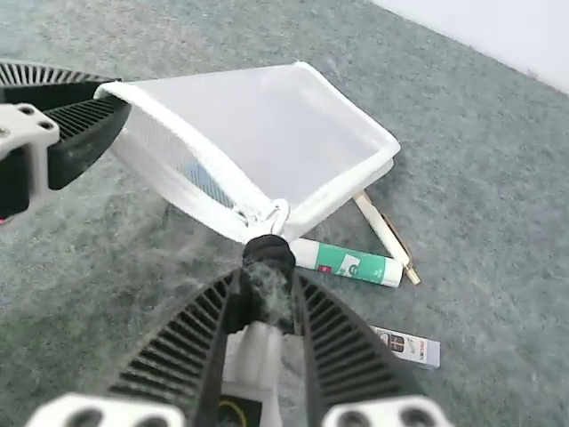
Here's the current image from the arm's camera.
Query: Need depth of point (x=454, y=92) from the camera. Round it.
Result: 16 in.
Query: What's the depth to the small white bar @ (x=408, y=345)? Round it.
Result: Estimated at 10 in.
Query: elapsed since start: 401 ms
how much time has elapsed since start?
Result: 401 ms
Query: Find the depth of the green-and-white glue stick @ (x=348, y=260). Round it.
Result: The green-and-white glue stick @ (x=348, y=260) sits about 11 in away.
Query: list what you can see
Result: A white mesh pouch, black ribbed gripper fingers with white parts, a green-and-white tube, a thin pale stick-like item, a small white and grey box-like item and a grey-green surface.
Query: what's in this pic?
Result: A gripper is holding a white mesh pouch by its zipper end over a mottled grey-green surface with a few small items lying on it.
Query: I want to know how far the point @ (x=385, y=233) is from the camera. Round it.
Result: It's 12 in away.
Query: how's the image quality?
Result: Bright, a bit soft and washed out
